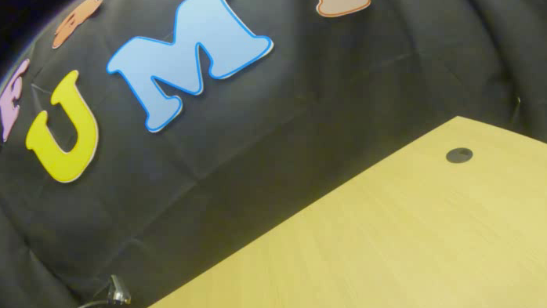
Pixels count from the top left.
Input: What is the depth value of the wooden desktop seen at (x=469, y=236)? Report lengths in cm.
Output: 23.2 cm
Input: From the camera, how far is the spot at (x=393, y=111)? Report lengths in cm.
Output: 55.7 cm
Input: Seen from the camera, which is farther off, the spot at (x=508, y=266) or the spot at (x=217, y=283)?
Output: the spot at (x=217, y=283)
Input: Check if the spot at (x=356, y=200) is closer to camera than the spot at (x=425, y=276).
Output: no
Input: How far away does the spot at (x=313, y=127) sit from the point where this was shot? Report lengths in cm.
Output: 55.4 cm
Input: What distance is the spot at (x=350, y=27) from the camera at? Report lengths in cm.
Output: 49.7 cm
